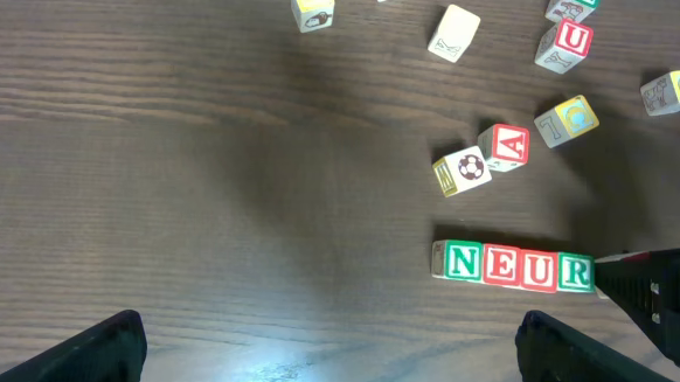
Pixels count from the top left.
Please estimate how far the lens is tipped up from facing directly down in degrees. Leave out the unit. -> 12
